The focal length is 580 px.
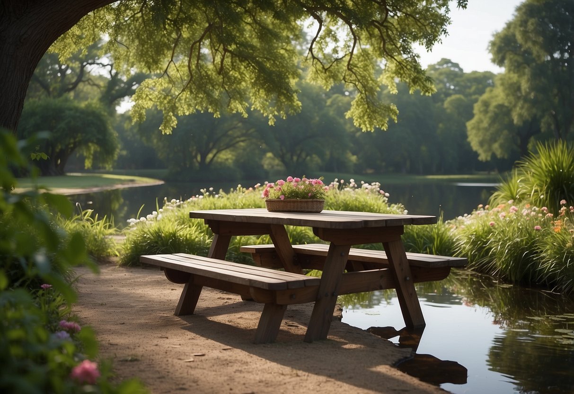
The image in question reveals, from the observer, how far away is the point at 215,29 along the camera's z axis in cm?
1105

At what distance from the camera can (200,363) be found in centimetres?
382

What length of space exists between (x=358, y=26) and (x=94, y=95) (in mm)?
56608

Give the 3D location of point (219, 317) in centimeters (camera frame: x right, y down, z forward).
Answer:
(-63, 114, 544)

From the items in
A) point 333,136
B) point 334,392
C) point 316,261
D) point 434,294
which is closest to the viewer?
point 334,392

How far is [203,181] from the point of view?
176ft

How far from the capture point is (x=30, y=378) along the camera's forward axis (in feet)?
5.24

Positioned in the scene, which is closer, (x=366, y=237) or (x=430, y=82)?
(x=366, y=237)

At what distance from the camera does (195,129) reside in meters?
51.8

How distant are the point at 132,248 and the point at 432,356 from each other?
5.65 metres

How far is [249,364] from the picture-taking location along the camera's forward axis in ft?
12.6

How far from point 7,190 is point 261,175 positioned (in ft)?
190

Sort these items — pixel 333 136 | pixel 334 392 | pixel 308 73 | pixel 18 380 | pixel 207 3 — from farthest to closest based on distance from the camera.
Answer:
pixel 333 136
pixel 308 73
pixel 207 3
pixel 334 392
pixel 18 380

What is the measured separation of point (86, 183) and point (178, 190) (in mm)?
6116

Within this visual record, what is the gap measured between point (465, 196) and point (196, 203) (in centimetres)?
1801

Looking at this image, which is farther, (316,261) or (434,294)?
(434,294)

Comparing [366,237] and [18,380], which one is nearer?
[18,380]

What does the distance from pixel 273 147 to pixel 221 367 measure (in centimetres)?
4989

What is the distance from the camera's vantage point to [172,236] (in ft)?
29.0

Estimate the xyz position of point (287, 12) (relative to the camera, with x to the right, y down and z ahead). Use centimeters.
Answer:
(2, -332, 1042)

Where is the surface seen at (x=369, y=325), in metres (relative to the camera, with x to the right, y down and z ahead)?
(0.79, 1.22, 5.51)

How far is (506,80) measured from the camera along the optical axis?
1617 inches

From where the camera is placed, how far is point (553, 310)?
237 inches
